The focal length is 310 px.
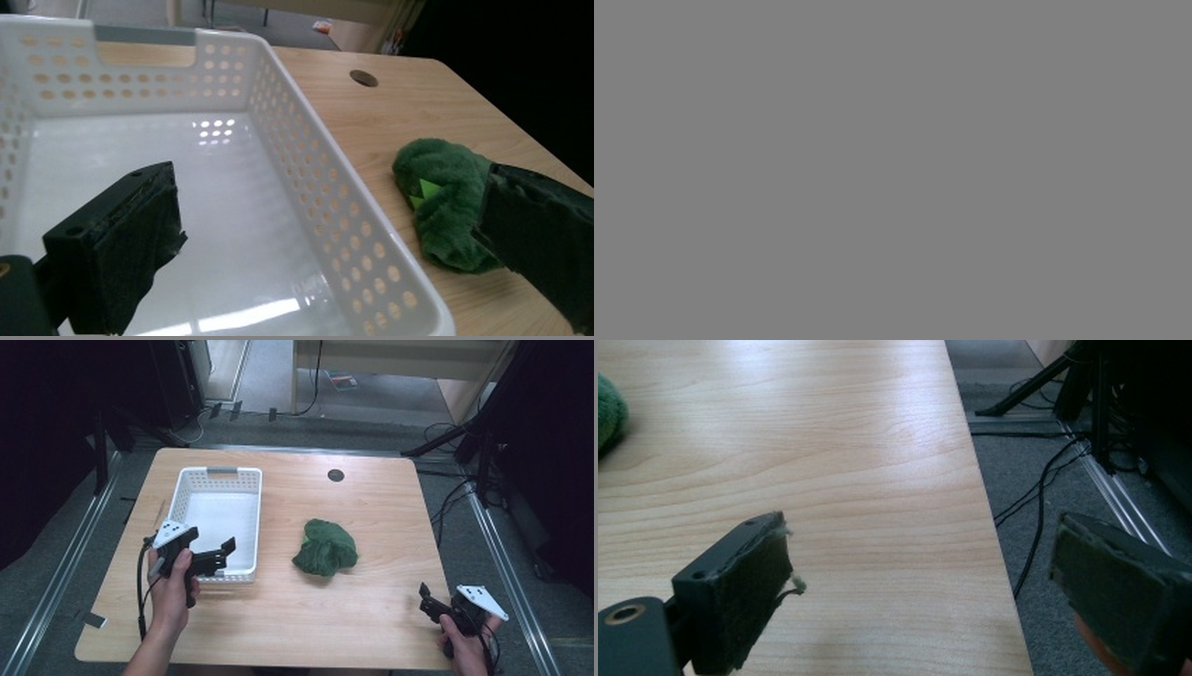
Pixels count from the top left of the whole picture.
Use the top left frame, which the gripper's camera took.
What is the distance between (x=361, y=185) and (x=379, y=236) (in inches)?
1.30

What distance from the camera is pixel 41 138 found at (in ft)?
0.81

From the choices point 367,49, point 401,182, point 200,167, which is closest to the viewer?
point 200,167

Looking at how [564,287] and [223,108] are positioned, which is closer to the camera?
[564,287]

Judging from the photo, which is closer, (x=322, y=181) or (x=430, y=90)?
(x=322, y=181)

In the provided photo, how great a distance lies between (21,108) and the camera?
23.8 centimetres

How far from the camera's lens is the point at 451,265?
0.25 m

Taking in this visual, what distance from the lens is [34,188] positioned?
219mm

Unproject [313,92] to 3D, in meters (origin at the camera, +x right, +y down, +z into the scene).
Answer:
(0.022, -0.104, 0.415)

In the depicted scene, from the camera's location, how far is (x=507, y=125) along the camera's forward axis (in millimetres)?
510

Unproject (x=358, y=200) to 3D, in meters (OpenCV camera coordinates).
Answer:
(0.039, 0.020, 0.190)

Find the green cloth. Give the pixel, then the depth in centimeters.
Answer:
(448, 200), 27.2 centimeters

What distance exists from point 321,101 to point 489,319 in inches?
11.51

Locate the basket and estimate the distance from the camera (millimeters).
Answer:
(329, 203), 218 millimeters

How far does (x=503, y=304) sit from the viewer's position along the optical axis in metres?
0.26

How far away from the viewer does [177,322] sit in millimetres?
184

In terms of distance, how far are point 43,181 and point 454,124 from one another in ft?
1.62

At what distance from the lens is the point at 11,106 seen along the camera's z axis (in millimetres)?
223

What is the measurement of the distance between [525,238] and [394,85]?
0.46 m
